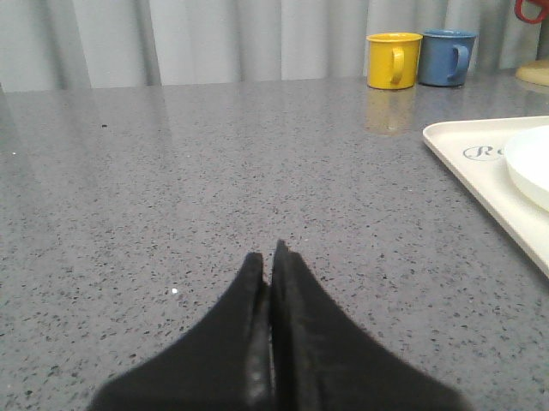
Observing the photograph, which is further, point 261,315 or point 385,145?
point 385,145

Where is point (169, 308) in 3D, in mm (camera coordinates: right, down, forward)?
(-54, 62, 214)

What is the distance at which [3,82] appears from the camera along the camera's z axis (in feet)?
2.232

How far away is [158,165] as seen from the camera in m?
0.386

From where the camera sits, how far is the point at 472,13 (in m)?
0.639

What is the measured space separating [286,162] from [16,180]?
0.780ft

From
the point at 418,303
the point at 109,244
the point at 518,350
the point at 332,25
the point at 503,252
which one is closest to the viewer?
the point at 518,350

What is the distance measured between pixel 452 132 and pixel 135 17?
0.503m

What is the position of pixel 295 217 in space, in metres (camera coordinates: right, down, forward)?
(0.014, 0.022, 0.289)

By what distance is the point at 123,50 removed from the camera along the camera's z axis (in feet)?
2.186

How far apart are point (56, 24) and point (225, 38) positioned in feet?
0.867

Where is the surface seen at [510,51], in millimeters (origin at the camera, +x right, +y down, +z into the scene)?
(375, -215, 675)

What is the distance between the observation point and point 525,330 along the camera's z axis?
0.623 feet

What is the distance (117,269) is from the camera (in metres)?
0.247

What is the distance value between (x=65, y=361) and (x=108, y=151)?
27.6 centimetres

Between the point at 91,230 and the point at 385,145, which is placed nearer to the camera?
the point at 91,230

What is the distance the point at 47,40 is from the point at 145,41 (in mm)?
149

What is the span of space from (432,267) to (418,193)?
0.090 meters

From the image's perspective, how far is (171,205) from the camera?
0.313 m

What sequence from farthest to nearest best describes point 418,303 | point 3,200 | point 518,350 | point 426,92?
1. point 426,92
2. point 3,200
3. point 418,303
4. point 518,350

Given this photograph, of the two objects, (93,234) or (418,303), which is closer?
(418,303)

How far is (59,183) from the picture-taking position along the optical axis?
360 millimetres

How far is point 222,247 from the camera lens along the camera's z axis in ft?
0.855
